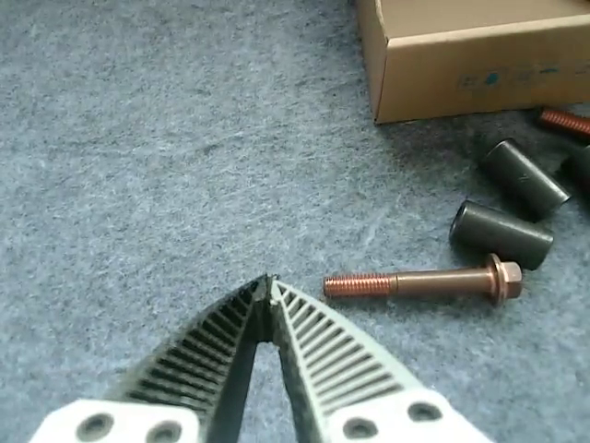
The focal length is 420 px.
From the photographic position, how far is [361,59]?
0.215 meters

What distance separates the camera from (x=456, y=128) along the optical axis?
0.638 ft

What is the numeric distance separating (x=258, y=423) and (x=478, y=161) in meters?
0.142

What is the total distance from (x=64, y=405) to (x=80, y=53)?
0.187 m

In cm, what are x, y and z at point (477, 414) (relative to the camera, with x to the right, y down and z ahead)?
(6.7, 7.1, 15.3)

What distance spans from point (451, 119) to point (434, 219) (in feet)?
0.168

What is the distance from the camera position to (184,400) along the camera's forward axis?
3.21 inches

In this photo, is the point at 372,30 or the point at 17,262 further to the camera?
the point at 17,262

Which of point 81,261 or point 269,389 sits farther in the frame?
point 81,261

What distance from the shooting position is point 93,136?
218 mm

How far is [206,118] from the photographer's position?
213 mm

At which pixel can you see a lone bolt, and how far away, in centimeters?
[424, 280], 16.3 centimeters

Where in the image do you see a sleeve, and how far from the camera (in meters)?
[502, 235], 0.161 meters

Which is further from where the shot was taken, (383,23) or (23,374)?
(23,374)

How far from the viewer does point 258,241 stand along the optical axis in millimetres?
186

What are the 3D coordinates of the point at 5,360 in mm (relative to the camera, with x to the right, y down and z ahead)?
(-126, 61, 182)

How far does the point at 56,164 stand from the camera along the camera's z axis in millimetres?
214

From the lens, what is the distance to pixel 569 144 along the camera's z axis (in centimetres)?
18.6
